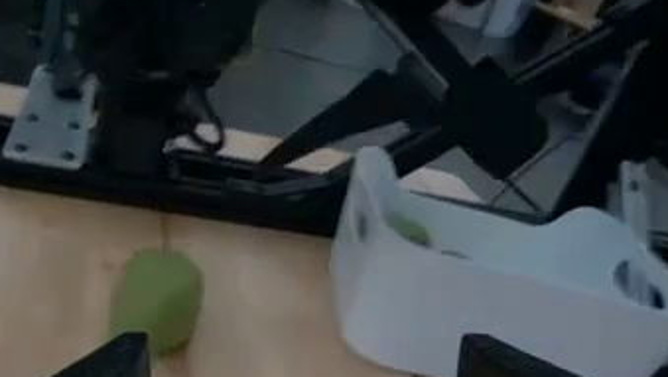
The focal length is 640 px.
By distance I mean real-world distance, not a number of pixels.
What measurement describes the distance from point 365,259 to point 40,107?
10.86 inches

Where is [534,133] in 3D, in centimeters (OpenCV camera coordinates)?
(7.6, -2.0, 25.8)

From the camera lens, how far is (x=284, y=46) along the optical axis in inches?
165.46

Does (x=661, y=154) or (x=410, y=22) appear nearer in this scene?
(x=410, y=22)

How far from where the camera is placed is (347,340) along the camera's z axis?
367 mm

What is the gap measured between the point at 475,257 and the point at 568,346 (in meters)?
0.122

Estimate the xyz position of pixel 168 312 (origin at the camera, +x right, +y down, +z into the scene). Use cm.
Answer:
(-8.0, 6.0, 29.8)

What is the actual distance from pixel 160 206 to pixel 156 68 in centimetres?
9.7

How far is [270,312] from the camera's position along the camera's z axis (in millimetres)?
373

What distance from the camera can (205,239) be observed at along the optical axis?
0.424 meters

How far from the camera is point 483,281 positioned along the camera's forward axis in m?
0.332

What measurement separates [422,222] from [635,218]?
0.173 m

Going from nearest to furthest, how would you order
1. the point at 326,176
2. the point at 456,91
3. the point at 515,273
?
the point at 456,91 < the point at 515,273 < the point at 326,176

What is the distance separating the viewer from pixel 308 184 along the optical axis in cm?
47.6

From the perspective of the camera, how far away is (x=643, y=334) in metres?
0.359

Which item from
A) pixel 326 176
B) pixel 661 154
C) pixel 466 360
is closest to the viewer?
pixel 466 360

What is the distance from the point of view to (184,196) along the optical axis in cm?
43.7

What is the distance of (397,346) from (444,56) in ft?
0.556

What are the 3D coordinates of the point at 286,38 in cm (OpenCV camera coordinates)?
(-32.3, -97.0, 429.4)

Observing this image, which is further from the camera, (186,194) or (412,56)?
(186,194)

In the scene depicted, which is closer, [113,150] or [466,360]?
[466,360]

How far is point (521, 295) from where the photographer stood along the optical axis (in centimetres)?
33.8

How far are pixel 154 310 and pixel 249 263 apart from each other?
0.126 metres
